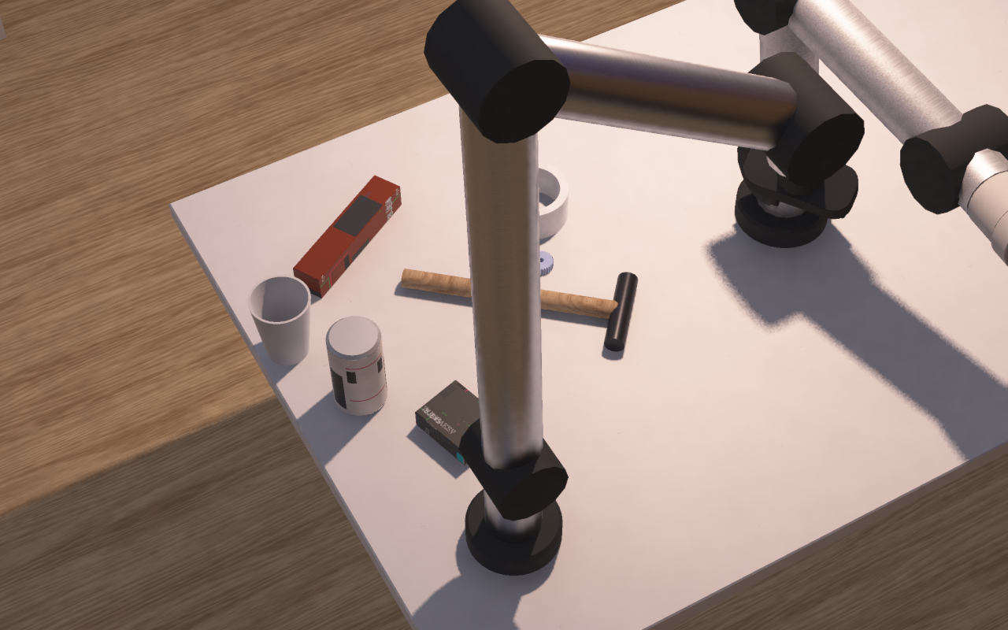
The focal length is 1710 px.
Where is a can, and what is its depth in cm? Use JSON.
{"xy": [357, 365], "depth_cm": 201.1}
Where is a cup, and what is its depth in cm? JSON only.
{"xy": [282, 317], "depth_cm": 215.5}
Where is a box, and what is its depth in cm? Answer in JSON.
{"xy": [449, 416], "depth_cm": 206.0}
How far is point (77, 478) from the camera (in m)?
2.836
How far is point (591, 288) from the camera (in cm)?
221.8
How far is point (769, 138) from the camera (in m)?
1.537
